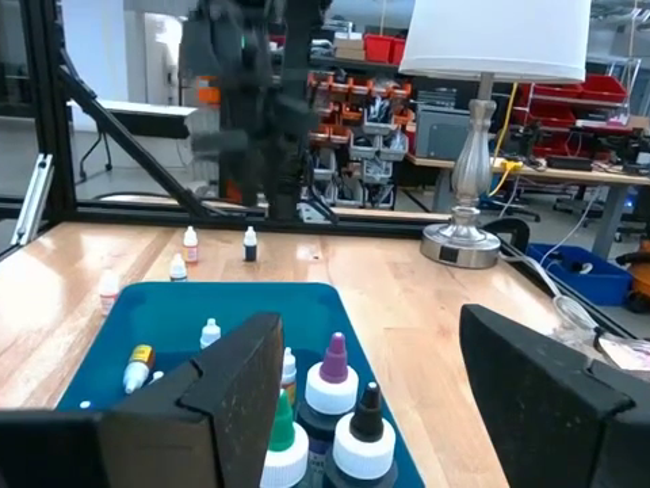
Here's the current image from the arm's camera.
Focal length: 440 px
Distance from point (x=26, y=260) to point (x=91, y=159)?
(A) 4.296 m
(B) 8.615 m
A
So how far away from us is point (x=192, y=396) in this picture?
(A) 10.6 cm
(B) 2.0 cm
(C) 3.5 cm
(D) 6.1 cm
D
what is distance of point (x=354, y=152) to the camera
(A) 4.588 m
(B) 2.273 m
B
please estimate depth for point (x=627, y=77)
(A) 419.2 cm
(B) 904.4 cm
A
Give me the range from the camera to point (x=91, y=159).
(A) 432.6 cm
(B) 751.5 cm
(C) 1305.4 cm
A
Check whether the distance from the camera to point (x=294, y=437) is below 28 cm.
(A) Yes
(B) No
A
